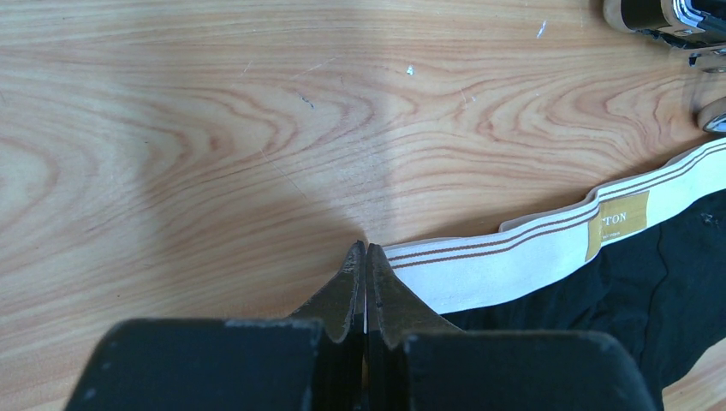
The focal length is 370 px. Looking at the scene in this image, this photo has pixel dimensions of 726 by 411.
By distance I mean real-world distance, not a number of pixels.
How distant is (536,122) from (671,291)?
0.18 meters

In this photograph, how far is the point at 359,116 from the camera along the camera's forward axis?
0.14 meters

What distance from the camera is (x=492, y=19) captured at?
14.5 centimetres

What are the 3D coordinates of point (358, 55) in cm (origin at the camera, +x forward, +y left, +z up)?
(12.9, 0.4, 5.4)

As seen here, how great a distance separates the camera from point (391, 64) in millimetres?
135

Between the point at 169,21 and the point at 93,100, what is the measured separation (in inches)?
1.23

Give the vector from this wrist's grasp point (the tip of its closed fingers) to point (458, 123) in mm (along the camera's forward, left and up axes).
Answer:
(4, -38, 53)

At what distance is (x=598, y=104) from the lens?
181mm

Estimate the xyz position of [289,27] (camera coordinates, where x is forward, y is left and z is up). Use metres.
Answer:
(0.118, 0.026, 0.058)

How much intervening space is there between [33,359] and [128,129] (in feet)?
0.27

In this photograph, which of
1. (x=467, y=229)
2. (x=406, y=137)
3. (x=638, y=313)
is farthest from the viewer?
(x=638, y=313)

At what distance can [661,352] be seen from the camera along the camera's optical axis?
0.27m

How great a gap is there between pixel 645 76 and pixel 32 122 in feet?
0.83

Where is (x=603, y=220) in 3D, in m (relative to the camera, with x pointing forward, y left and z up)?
(0.197, -0.125, -0.006)

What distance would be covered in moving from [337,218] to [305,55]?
0.06 metres

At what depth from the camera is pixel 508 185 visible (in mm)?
174

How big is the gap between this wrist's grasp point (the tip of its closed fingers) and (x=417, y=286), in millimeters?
31

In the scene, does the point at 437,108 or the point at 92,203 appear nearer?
the point at 92,203

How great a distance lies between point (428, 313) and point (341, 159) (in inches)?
2.91

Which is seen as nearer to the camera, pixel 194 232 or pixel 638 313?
pixel 194 232

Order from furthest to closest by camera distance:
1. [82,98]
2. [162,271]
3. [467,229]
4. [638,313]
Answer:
[638,313] > [467,229] > [162,271] > [82,98]

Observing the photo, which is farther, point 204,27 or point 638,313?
point 638,313

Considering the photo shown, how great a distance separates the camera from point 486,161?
0.541ft

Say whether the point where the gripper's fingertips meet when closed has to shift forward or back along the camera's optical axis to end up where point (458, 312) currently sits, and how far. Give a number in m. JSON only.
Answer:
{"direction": "forward", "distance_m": 0.032}

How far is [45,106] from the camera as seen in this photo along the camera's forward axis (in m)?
0.10

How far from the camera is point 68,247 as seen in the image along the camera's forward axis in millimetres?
113

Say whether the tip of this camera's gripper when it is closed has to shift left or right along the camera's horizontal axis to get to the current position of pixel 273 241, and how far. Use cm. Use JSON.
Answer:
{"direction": "left", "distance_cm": 3.4}
